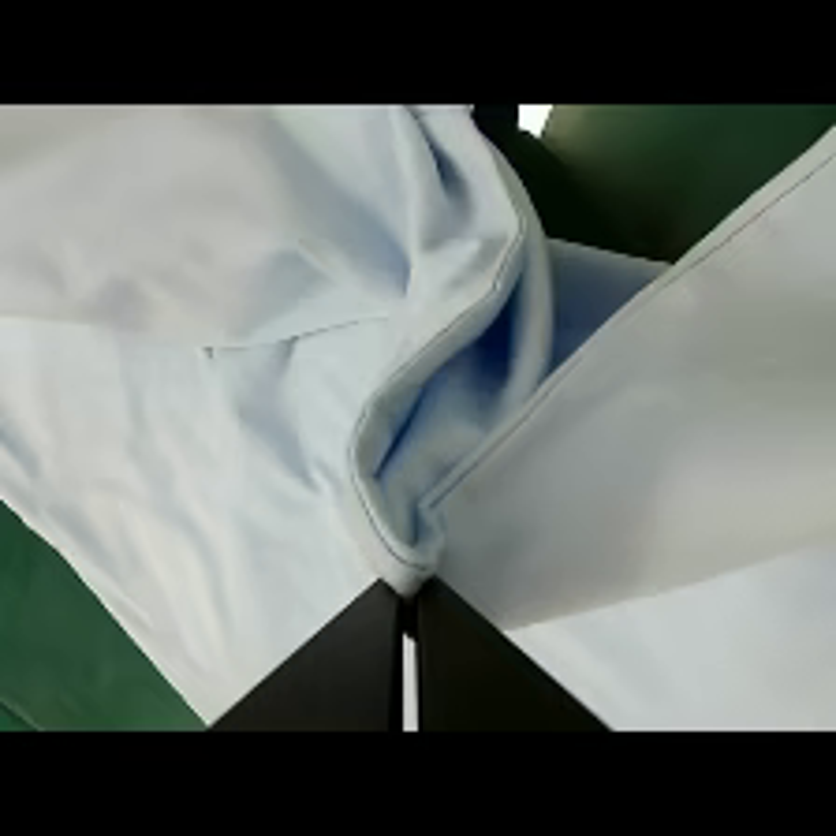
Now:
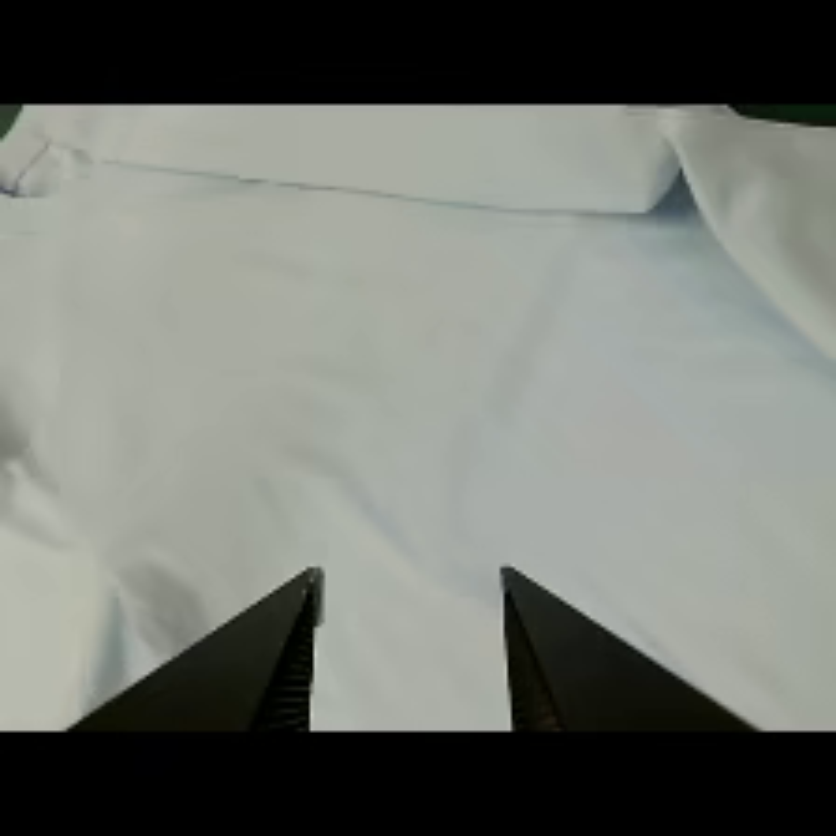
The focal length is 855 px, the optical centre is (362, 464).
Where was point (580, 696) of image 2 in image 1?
on the gripper
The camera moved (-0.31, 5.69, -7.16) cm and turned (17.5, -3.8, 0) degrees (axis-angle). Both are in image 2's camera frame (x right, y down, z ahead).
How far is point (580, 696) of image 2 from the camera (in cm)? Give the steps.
In image 1: it moves with the camera, so can't triangulate
Estimated depth ≈ 11.5 cm
